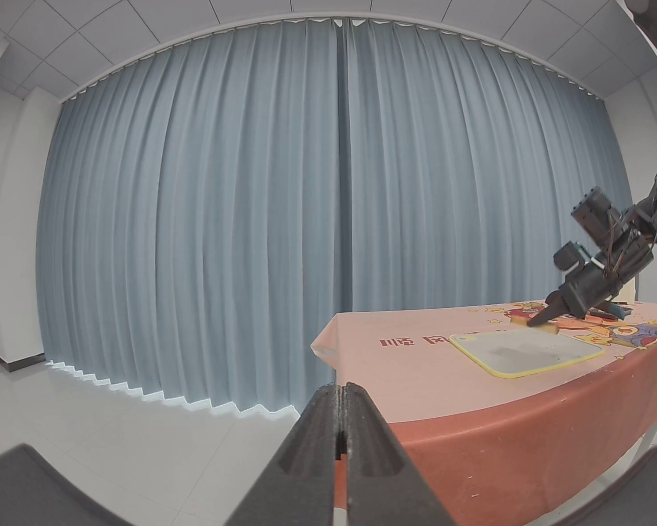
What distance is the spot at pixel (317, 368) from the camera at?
48.8 in
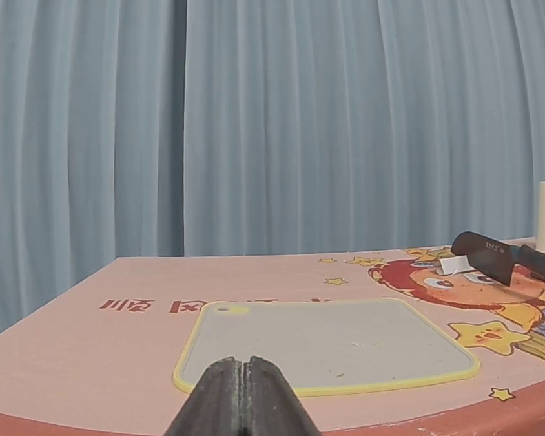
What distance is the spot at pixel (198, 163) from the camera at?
46.6 in
